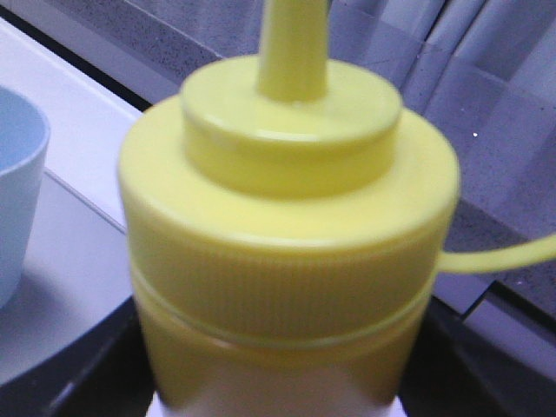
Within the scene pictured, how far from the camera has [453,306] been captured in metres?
0.346

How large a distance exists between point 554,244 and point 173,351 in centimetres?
7.0

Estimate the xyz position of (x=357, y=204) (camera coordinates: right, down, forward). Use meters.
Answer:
(0.012, 0.001, 0.064)

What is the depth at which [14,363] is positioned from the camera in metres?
0.169

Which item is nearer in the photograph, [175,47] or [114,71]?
[175,47]

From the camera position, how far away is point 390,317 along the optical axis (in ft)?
0.230

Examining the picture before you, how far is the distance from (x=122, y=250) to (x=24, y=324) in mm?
62

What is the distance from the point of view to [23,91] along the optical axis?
1.295ft

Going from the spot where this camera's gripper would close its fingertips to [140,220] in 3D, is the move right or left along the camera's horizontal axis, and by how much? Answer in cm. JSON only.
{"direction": "left", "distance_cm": 2.3}

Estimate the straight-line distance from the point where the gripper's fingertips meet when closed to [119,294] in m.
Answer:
0.126

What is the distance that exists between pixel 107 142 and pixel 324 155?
0.353m

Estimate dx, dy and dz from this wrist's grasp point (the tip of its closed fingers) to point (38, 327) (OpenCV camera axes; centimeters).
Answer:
(-10.4, 2.3, 6.8)

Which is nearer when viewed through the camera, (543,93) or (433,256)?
(433,256)

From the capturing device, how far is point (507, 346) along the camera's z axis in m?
0.331

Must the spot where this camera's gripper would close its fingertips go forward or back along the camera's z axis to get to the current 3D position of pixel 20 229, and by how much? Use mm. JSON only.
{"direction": "forward", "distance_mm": 43}

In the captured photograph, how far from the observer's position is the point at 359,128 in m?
0.064

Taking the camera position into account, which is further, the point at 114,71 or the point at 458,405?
the point at 114,71

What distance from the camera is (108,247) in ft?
0.766

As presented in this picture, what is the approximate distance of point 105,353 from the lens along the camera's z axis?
76mm

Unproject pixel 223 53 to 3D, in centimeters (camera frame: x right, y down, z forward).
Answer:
(-4.4, -12.4, 36.7)

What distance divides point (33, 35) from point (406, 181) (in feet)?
1.814

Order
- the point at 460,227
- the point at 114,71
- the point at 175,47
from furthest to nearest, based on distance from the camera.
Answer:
the point at 114,71, the point at 175,47, the point at 460,227

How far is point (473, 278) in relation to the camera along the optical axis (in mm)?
329

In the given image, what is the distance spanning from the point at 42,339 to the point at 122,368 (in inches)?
4.90

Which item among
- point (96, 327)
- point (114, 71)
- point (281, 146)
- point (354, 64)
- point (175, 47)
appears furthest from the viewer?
point (354, 64)

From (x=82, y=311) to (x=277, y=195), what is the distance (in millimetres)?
169

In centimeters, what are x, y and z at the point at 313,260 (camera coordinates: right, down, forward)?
(0.5, 0.8, 5.7)
